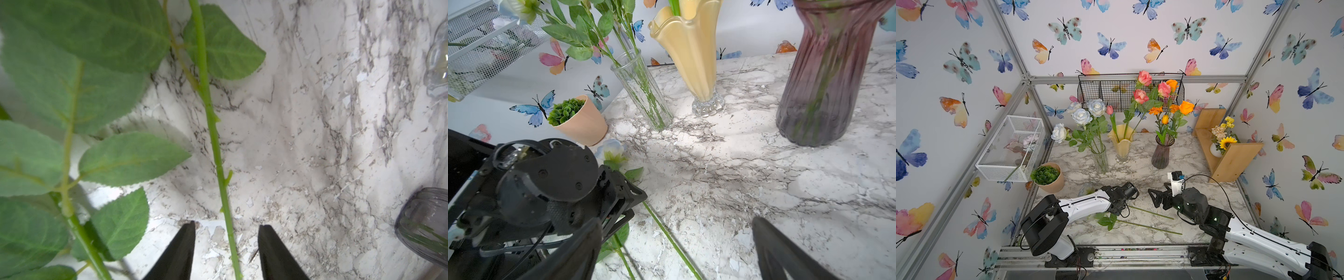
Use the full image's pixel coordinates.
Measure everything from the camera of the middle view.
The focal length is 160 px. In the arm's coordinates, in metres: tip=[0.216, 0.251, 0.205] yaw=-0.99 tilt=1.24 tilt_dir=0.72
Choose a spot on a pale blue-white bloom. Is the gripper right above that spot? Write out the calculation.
Pale blue-white bloom: pixel (610, 150)
Going straight down, the gripper lands at: (724, 267)
Error right in the image: about -0.234 m
Error up in the image: about 0.227 m
Image right, in the arm's axes = (cos(yaw), sin(yaw)) = (cos(-0.99), sin(-0.99)) = (0.549, -0.836)
Image up, in the arm's axes = (-sin(yaw), cos(yaw)) = (0.836, 0.549)
Move = error right * image right + error up * image up = -0.234 * (0.549, -0.836) + 0.227 * (0.836, 0.549) = (0.061, 0.320) m
Goal = tip + move = (0.216, 0.251) + (0.061, 0.320) = (0.277, 0.571) m
Length of the move = sqrt(0.061^2 + 0.320^2) = 0.326 m
Lined up (within 0.02 m)? 0.326 >= 0.02, so no
